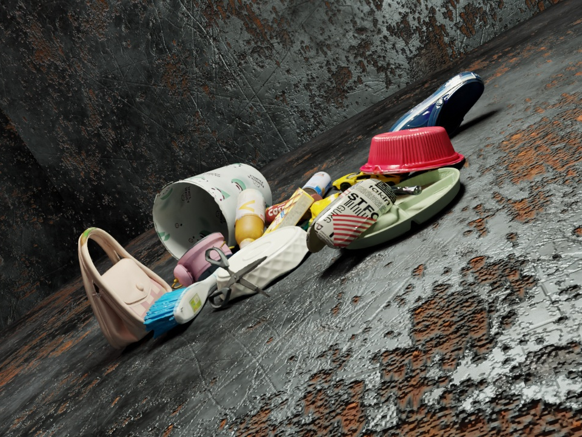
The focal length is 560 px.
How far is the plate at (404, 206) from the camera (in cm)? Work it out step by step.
Edge pixels: (346, 247), (459, 184)
Actual size ≈ 21.3 cm
Size in pixels = √((459 − 346)² + (247 − 184)²) = 129 px
Distance from the camera = focal length × actual size / size in pixels = 560 × 21.3 / 129 = 92.5 cm
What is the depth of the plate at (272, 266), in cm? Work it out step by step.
Edge pixels: (215, 291), (306, 232)
Actual size ≈ 20.3 cm
Size in pixels = √((306 − 215)² + (291 − 232)²) = 108 px
Distance from the camera = focal length × actual size / size in pixels = 560 × 20.3 / 108 = 105.3 cm
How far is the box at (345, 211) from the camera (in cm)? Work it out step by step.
Edge pixels: (309, 251), (386, 184)
Actual size ≈ 16.0 cm
Size in pixels = √((386 − 309)² + (251 − 184)²) = 102 px
Distance from the camera = focal length × actual size / size in pixels = 560 × 16.0 / 102 = 87.8 cm
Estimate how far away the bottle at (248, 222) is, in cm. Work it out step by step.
Edge pixels: (250, 188), (247, 245)
Actual size ≈ 13.0 cm
Size in pixels = √((250 − 247)² + (245 − 188)²) = 57 px
Distance from the camera = focal length × actual size / size in pixels = 560 × 13.0 / 57 = 127.7 cm
